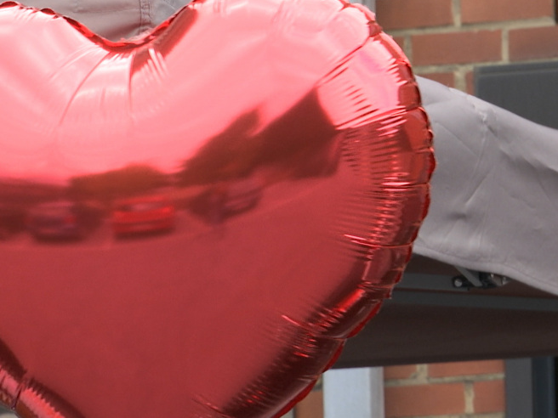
Depth-wise, which is further back, pixel (x=29, y=308) or pixel (x=453, y=29)? pixel (x=453, y=29)
What depth does the camera see the red brick near (x=456, y=48) at (m)? 4.04 meters
Could you tell me how far apart pixel (x=453, y=29) and the red brick near (x=456, y=48) really are (m)? 0.05 meters
